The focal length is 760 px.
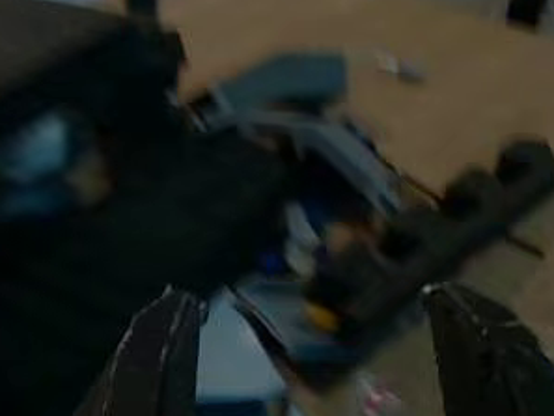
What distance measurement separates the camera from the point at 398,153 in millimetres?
464

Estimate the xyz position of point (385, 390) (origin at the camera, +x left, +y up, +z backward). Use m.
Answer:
(-0.045, -0.077, -0.321)

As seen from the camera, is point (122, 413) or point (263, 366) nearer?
point (122, 413)

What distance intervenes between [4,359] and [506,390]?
21.1 centimetres

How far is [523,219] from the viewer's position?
0.407m

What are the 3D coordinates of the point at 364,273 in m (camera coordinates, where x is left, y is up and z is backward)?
(-0.039, -0.030, -0.342)

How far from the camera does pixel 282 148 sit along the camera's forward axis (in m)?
0.405

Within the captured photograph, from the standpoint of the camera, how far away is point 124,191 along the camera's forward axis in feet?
1.189

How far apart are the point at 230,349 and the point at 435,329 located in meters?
0.210

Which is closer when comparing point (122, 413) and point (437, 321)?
point (122, 413)

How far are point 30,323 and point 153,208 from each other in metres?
0.094

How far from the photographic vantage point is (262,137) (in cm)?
41.2

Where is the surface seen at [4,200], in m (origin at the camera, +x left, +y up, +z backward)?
(0.119, 0.003, -0.326)

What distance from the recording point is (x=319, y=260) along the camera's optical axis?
0.378 metres

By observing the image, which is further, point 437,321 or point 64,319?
point 64,319

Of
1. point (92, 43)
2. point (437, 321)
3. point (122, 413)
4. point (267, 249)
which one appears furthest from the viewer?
point (267, 249)

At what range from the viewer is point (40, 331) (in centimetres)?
27.1

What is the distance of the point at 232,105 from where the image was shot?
439mm

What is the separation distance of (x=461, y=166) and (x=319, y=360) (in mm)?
180

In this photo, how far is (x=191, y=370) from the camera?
0.098 m

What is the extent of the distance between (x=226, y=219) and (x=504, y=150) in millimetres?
174

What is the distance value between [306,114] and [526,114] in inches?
6.16

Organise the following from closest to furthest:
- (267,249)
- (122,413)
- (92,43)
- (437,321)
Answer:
(122,413), (437,321), (92,43), (267,249)
